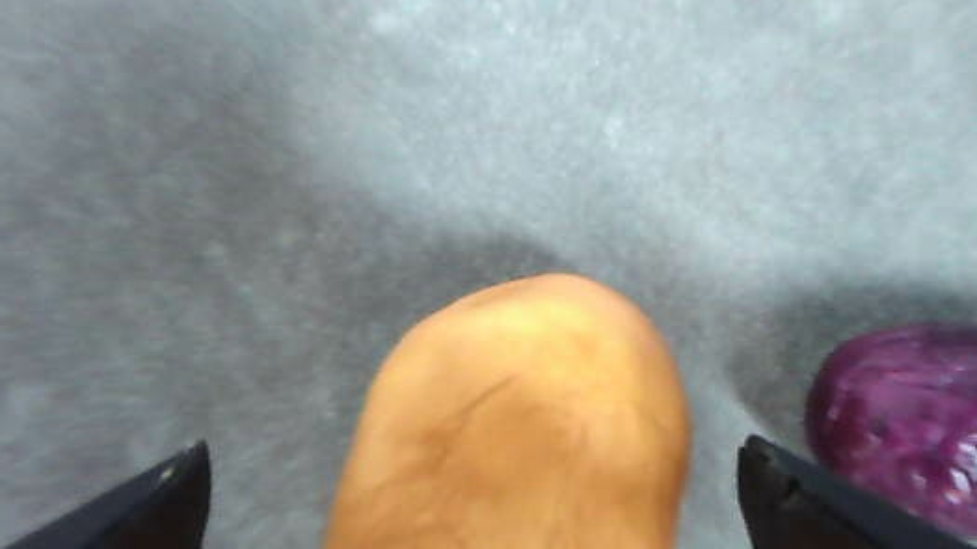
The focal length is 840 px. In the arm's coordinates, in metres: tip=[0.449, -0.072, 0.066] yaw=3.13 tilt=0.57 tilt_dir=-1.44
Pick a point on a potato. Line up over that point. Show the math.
Potato: at (499, 520)
Going straight down, the gripper lands at: (474, 467)
Offset right in the picture ≈ 0.004 m
Offset up in the picture ≈ -0.008 m
Picture right, in the arm's axes = (cos(yaw), sin(yaw)) = (cos(3.13), sin(3.13)) = (-1.000, 0.012)
Picture up, in the arm's axes = (-sin(yaw), cos(yaw)) = (-0.012, -1.000)
Move = offset right × picture right + offset up × picture up = 0.004 × (-1.000, 0.012) + (-0.008) × (-0.012, -1.000) = (-0.004, 0.008) m
Goal = tip + move = (0.449, -0.072) + (-0.004, 0.008) = (0.445, -0.064) m
Distance to move = √((-0.004)² + 0.008²) = 0.009 m
Already lined up (within 0.02 m)? 0.009 < 0.02, so yes
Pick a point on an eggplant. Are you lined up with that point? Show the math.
Eggplant: at (942, 428)
Going straight down, the gripper lands at: (474, 467)
Offset right in the picture ≈ 0.078 m
Offset up in the picture ≈ 0.006 m
Picture right, in the arm's axes = (cos(yaw), sin(yaw)) = (cos(3.13), sin(3.13)) = (-1.000, 0.012)
Picture up, in the arm's axes = (-sin(yaw), cos(yaw)) = (-0.012, -1.000)
Move = offset right × picture right + offset up × picture up = 0.078 × (-1.000, 0.012) + 0.006 × (-0.012, -1.000) = (-0.078, -0.005) m
Goal = tip + move = (0.449, -0.072) + (-0.078, -0.005) = (0.371, -0.077) m
Distance to move = √((-0.078)² + (-0.005)²) = 0.078 m
Lined up (within 0.02 m)? 0.078 ≥ 0.02, so no
